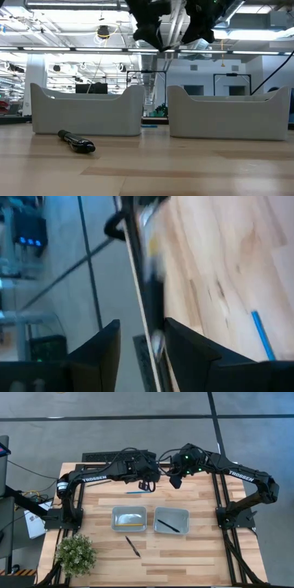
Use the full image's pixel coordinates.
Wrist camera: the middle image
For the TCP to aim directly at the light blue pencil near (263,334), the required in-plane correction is 20 centimeters right and 9 centimeters down.
